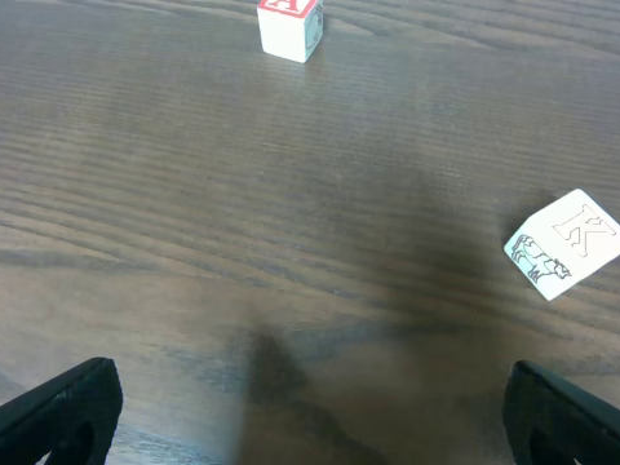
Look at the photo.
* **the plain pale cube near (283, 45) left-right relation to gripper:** left
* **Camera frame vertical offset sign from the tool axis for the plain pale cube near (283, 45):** up
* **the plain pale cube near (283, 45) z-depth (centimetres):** 25
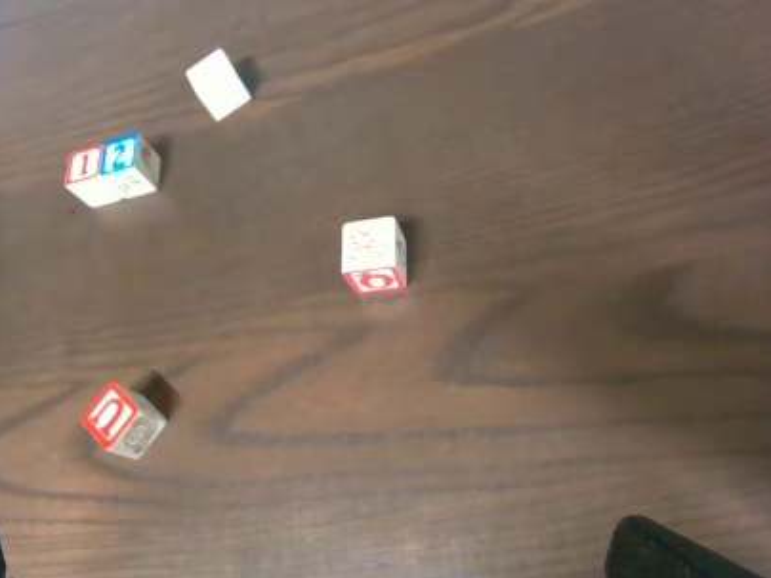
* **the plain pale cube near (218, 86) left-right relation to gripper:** left
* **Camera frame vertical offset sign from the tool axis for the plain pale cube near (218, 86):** up
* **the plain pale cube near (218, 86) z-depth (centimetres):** 43
